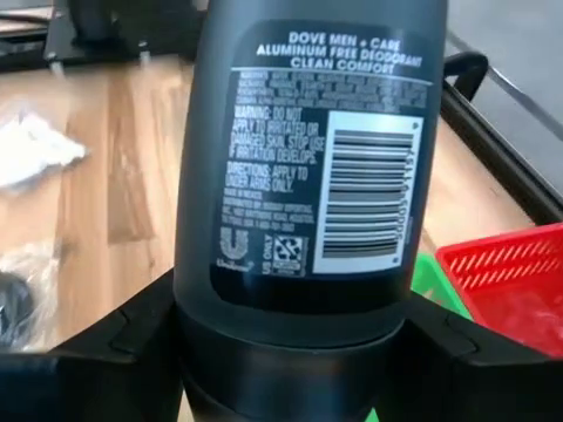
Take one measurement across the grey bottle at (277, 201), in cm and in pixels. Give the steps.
Actual size ≈ 4.2 cm
Edge pixels: (180, 191), (423, 218)
Size in pixels = √((423 - 180)² + (218 - 191)²) = 244 px
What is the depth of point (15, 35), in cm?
49.0
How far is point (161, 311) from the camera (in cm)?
7.4
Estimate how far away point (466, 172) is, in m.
0.364
